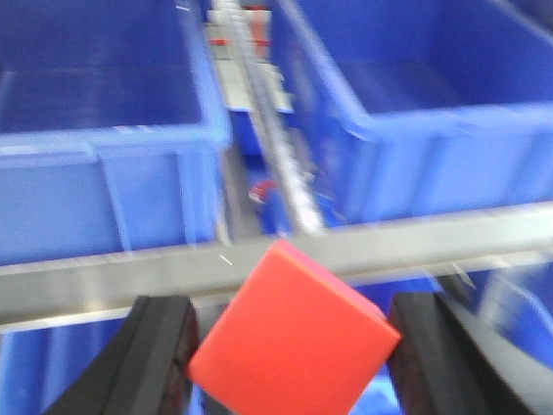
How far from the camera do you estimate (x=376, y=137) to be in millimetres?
502

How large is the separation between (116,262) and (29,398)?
0.54 metres

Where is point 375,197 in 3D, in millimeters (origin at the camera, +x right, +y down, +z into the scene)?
(119, -12, 576)

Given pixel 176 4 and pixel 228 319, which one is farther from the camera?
pixel 176 4

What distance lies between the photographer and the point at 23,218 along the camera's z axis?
0.48 m

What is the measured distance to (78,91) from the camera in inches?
32.84

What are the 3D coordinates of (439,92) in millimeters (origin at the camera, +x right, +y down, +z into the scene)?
(314, -222, 919)

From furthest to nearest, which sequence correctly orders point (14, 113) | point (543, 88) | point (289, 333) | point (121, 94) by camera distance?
point (121, 94) → point (14, 113) → point (543, 88) → point (289, 333)

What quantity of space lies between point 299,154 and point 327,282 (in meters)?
0.62

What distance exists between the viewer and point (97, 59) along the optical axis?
81.9 cm

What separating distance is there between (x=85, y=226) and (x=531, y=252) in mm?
582

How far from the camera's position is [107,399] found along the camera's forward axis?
0.281ft

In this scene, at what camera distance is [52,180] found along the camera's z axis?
0.46m

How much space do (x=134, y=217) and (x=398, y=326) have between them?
0.44 metres

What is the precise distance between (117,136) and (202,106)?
0.09 m

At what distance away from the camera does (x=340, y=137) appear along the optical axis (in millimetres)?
573

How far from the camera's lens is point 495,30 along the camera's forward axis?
2.542 feet

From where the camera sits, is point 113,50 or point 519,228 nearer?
point 519,228

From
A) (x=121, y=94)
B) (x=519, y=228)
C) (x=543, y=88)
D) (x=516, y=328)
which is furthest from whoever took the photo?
(x=516, y=328)

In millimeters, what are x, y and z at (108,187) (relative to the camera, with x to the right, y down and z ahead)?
(-164, -20, 477)

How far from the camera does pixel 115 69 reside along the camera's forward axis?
837 millimetres

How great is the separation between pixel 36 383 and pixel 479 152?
0.87 m

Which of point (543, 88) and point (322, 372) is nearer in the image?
point (322, 372)
